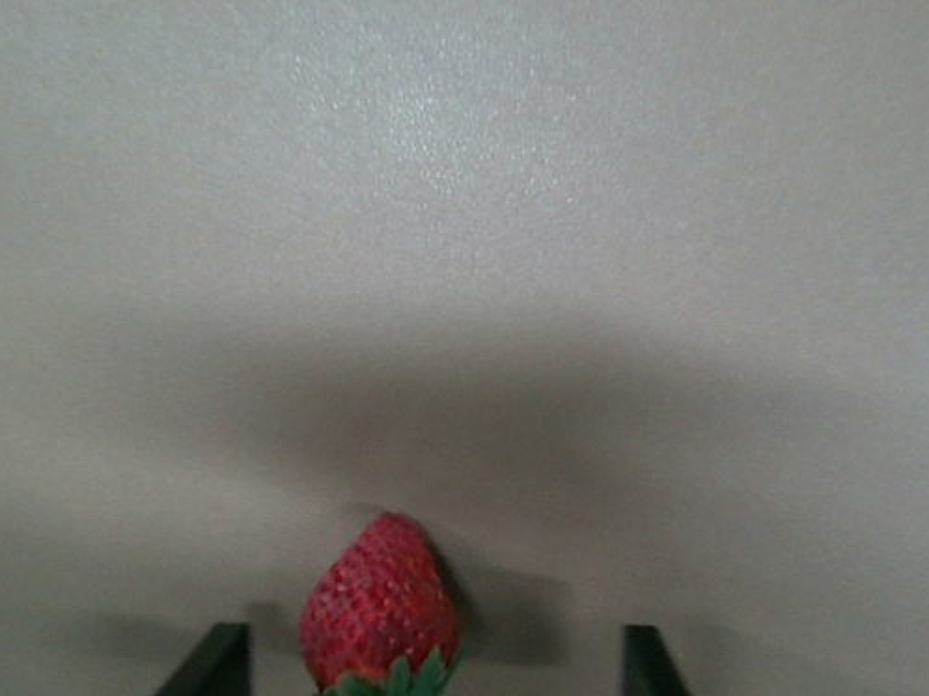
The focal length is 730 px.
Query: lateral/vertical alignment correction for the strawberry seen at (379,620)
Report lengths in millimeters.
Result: Left by 9 millimetres; up by 19 millimetres
